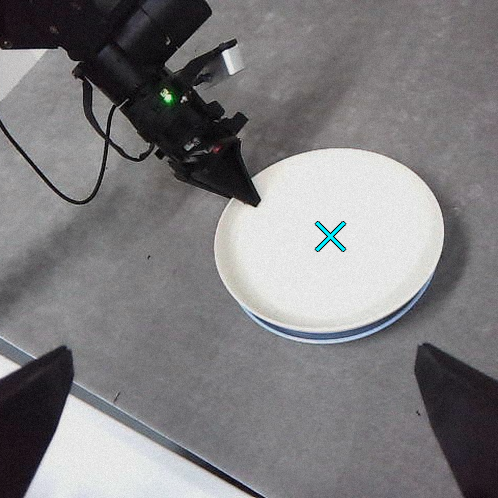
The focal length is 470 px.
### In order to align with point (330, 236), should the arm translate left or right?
right

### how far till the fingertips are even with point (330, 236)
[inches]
12.7 in

